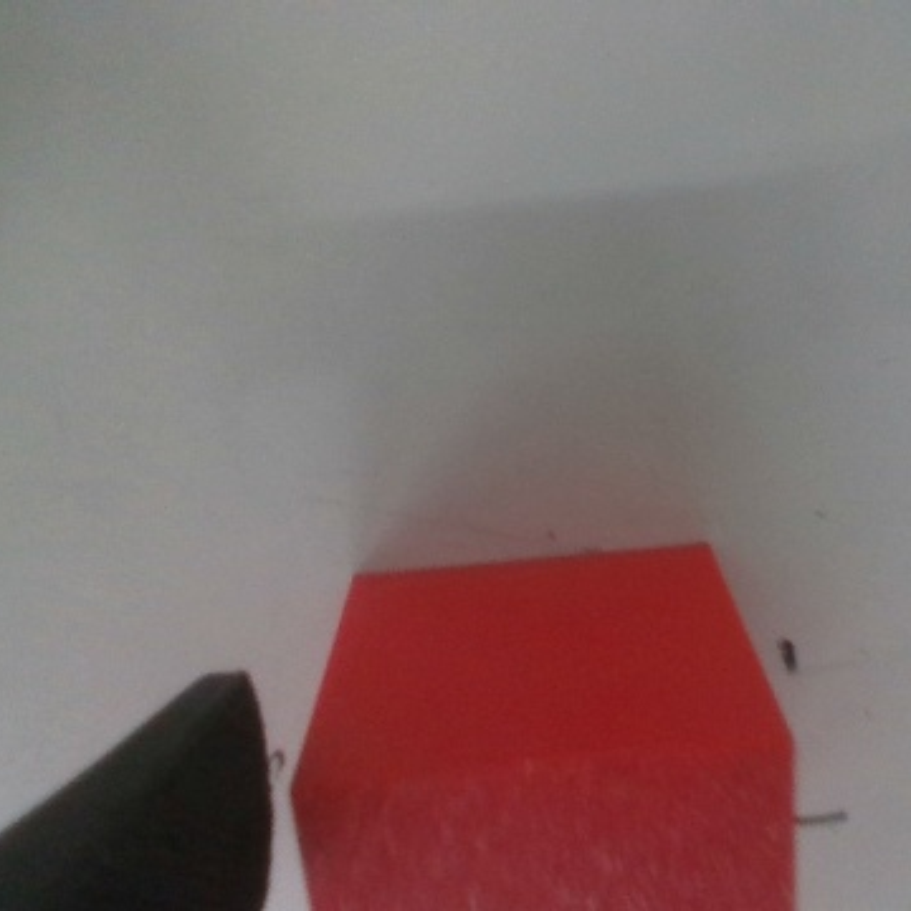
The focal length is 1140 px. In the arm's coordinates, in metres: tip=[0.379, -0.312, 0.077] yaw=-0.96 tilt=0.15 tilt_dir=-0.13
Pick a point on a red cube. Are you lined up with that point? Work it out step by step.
Red cube: at (547, 760)
Where the gripper would land: (638, 736)
Error right in the image ~ -0.009 m
Error up in the image ~ 0.003 m
Image right, in the arm's axes = (cos(yaw), sin(yaw)) = (cos(-0.96), sin(-0.96)) = (0.574, -0.819)
Image up, in the arm's axes = (-sin(yaw), cos(yaw)) = (0.819, 0.574)
Move = error right * image right + error up * image up = -0.009 * (0.574, -0.819) + 0.003 * (0.819, 0.574) = (-0.003, 0.009) m
Goal = tip + move = (0.379, -0.312) + (-0.003, 0.009) = (0.376, -0.303) m
Distance to move = sqrt((-0.003)**2 + 0.009**2) = 0.009 m
Lined up (within 0.02 m)? 0.009 < 0.02, so yes
